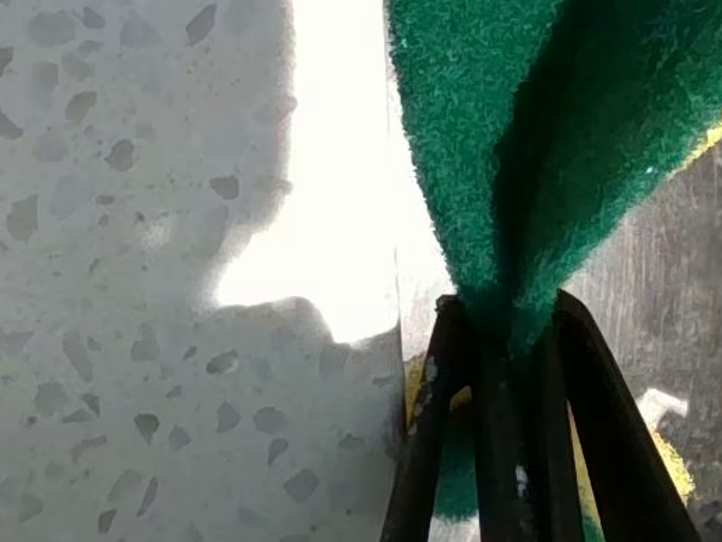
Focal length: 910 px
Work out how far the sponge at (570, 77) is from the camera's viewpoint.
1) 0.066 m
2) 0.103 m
2
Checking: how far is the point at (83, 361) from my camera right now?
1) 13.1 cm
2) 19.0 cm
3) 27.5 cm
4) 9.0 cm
4
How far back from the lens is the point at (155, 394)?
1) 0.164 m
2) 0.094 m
2
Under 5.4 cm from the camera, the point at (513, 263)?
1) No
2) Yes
1
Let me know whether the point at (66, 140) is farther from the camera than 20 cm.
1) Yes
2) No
2
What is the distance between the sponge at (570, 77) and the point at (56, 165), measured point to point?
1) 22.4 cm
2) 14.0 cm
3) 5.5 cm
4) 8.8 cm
3
